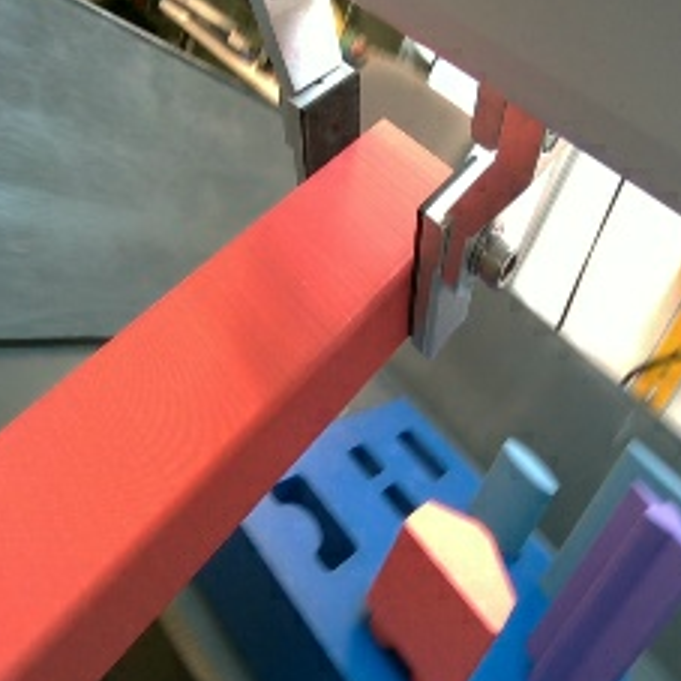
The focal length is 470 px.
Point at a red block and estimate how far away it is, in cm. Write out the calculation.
Location: (442, 598)
Endpoints: (378, 575), (496, 634)
Size in pixels = sqrt((496 - 378)^2 + (634 - 575)^2) = 132 px
Actual size ≈ 5.6 cm
Distance = focal length * actual size / size in pixels = 470 * 5.6 / 132 = 19.9 cm
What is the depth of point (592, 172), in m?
0.606
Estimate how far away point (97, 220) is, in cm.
35.9
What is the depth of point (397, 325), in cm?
12.5
